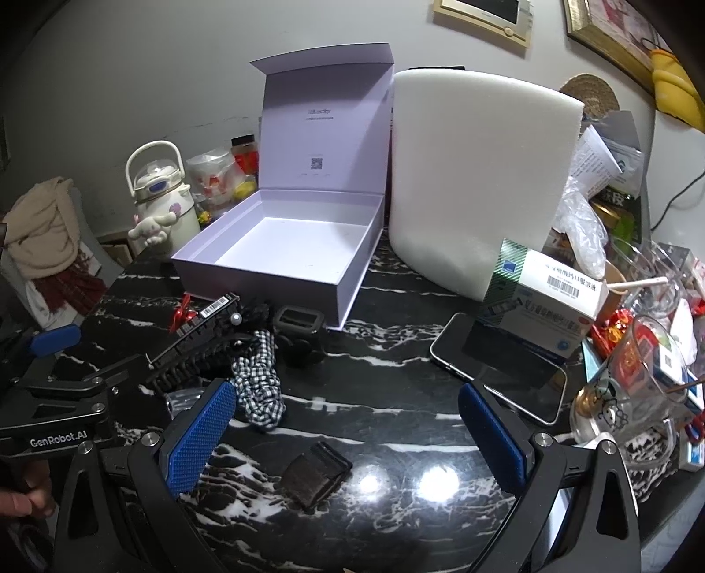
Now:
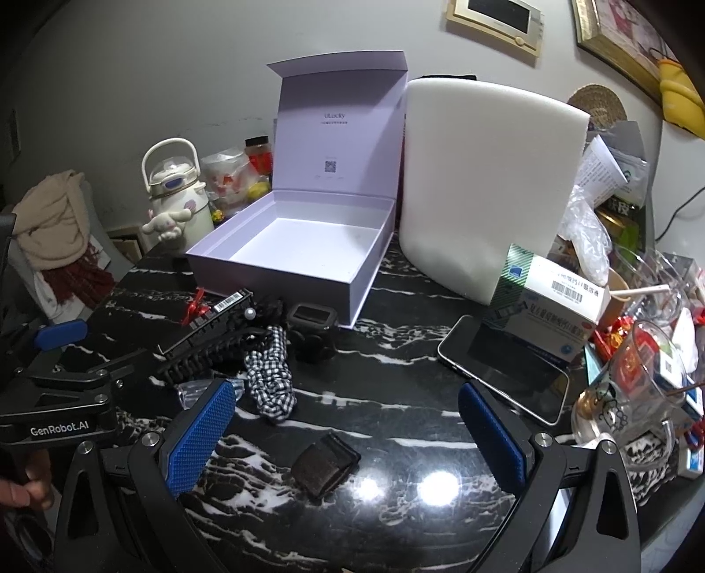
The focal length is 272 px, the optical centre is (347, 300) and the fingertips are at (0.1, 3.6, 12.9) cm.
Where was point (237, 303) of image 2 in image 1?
[223, 308]
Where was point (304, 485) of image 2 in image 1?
[295, 496]
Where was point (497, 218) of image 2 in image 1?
[489, 212]
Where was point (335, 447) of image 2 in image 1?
[325, 457]
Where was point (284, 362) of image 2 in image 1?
[272, 368]
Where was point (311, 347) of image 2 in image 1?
[299, 352]
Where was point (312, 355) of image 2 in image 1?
[300, 359]
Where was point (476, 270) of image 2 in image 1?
[468, 266]
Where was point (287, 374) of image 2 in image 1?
[275, 381]
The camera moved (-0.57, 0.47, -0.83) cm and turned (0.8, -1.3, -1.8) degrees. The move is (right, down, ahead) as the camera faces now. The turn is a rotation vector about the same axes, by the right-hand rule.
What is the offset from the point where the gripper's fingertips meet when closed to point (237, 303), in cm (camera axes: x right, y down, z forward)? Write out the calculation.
Same point in image 1: (223, 308)
Lens distortion: small
Without the rotation = (223, 308) rotated by (-0.8, 1.3, 1.8) degrees = (230, 308)
Shift in x = 230 − 237 = -7 px, too small to triangulate
Estimated depth ≈ 27.6 cm
Right of the camera ≈ -11.9 cm
Down from the camera ≈ 0.3 cm
From the fingertips = (right, down, depth) − fingertips = (-11.9, 0.3, 27.6) − (0.1, 3.6, 12.9) = (-12.0, -3.3, 14.7) cm
Would the fingertips close on that exact spot? no
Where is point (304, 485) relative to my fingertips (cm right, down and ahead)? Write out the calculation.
Same point in image 1: (295, 496)
Lens distortion: too large to triangulate
Estimated depth ≈ 13.9 cm
Right of the camera ≈ -2.7 cm
Down from the camera ≈ 11.5 cm
From the fingertips = (right, down, depth) − fingertips = (-2.7, 11.5, 13.9) − (0.1, 3.6, 12.9) = (-2.8, 7.9, 1.0) cm
Would the fingertips close on that exact spot? no
